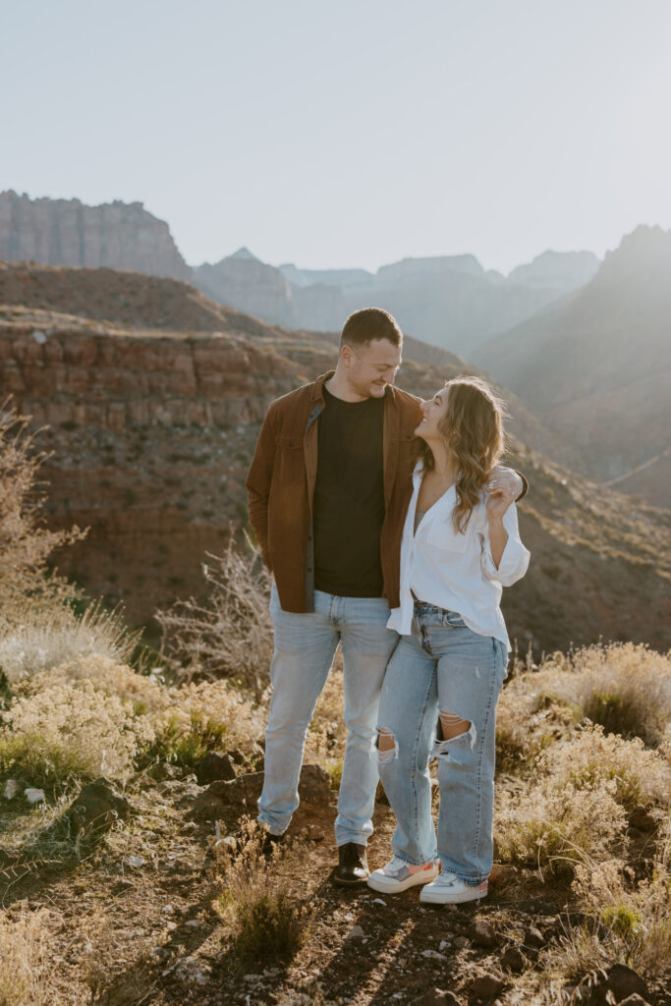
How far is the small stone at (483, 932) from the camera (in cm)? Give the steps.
Opposite edges: (484, 919), (484, 948)
Physical span ≈ 10.2 cm
Apparent span = 948 - 919 = 29 px
Focal length ≈ 750 px
Distance = focal length · physical span / apparent span = 750 · 10.2 / 29 = 263.8 cm
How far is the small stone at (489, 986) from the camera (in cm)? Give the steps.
Opposite edges: (469, 988), (504, 988)
Physical span ≈ 10.9 cm
Apparent span = 504 - 469 = 35 px
Distance = focal length · physical span / apparent span = 750 · 10.9 / 35 = 233.6 cm
